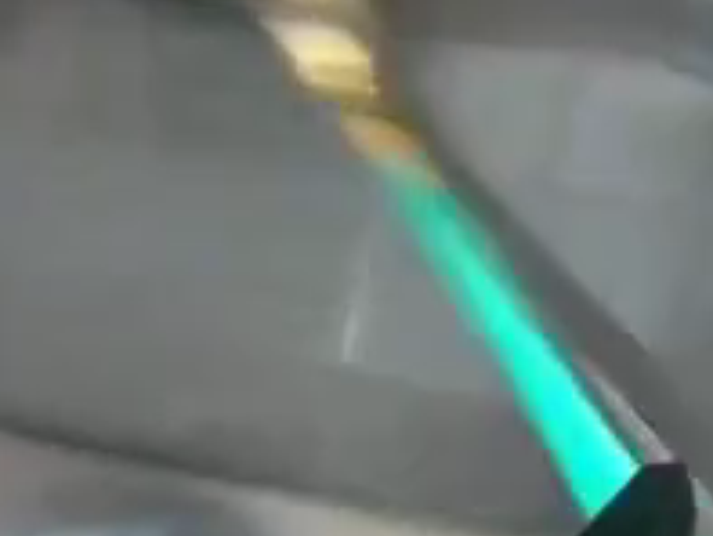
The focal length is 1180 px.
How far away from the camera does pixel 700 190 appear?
0.173 meters

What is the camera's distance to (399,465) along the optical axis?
191 mm

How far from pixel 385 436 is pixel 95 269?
0.165 feet

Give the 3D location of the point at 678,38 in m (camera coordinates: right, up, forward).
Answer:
(0.045, 0.032, 0.160)

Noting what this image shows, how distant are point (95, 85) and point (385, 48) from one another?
36 millimetres

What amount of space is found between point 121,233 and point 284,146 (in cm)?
2.4

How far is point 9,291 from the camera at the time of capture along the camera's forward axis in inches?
6.65

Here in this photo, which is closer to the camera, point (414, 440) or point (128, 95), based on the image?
point (128, 95)

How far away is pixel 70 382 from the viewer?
0.581 ft

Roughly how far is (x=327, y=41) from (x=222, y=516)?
0.251 ft

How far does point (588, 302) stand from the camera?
181mm

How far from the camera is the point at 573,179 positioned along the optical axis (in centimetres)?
17.0

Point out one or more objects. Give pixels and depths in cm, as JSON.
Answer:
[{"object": "green handle", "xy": [504, 345], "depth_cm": 18.2}]

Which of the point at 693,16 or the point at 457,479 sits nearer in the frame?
the point at 693,16

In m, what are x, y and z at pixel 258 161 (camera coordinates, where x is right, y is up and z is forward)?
(-0.012, 0.014, 0.163)

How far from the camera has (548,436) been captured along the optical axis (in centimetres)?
19.2

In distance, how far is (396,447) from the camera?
189mm
